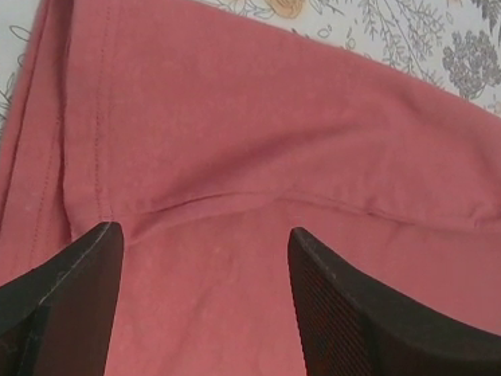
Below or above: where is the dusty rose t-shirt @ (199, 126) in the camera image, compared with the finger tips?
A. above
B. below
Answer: A
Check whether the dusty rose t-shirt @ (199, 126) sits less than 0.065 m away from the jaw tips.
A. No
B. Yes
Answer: A
